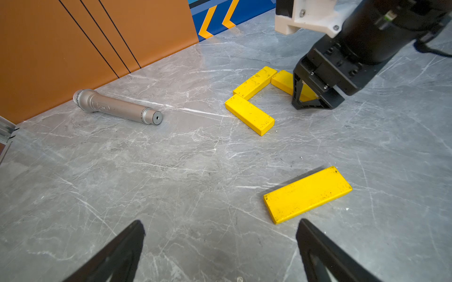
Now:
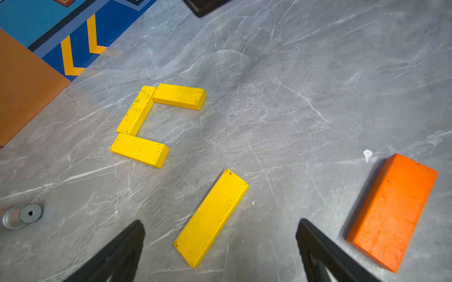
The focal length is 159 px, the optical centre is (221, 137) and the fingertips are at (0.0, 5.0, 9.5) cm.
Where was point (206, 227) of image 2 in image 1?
[298, 200]
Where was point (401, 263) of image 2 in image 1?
out of view
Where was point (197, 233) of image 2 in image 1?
[288, 200]
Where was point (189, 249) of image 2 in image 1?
[277, 207]
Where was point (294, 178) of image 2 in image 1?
[405, 213]
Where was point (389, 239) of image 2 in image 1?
out of view
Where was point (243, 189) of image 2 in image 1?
[345, 191]
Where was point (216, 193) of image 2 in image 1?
[316, 180]
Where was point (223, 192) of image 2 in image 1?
[323, 182]
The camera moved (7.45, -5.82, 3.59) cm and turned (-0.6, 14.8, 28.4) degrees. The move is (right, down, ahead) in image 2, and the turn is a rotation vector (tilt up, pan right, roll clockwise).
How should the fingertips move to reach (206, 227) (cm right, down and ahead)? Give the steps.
Same point in image 1: (298, 200)
Lens distortion: small
With the camera's turn undone = (298, 200) rotated by (0.6, -14.8, -28.4) degrees = (271, 162)
Disparity in x = 271 − 206 = 65 px
Pixels from centre = 271 − 221 = 50 px
Depth = (focal length × move right − pixels from centre × move ahead) ÷ disparity = (159 × 7.45 − 50 × 3.59) ÷ 65 = (1184.55 − 179.5) ÷ 65 = 1005.05 ÷ 65 = 15.5 cm
Right of the camera ≈ -1.4 cm
Down from the camera ≈ 8.3 cm
Offset = (right, down, depth) − fingertips = (-1.4, 8.3, 15.5) − (0.0, 5.0, 9.5) = (-1.4, 3.3, 6.0) cm
If I closed now, would that point be between the fingertips? no
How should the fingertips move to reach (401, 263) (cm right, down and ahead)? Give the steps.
Same point in image 1: out of view, so can't triangulate
Depth by eye ≈ 11.7 cm
Right of the camera ≈ 13.3 cm
Down from the camera ≈ 8.7 cm
Offset = (right, down, depth) − fingertips = (13.3, 8.7, 11.7) − (0.0, 5.0, 9.5) = (13.3, 3.7, 2.2) cm
If I closed now, would that point be between the fingertips? no
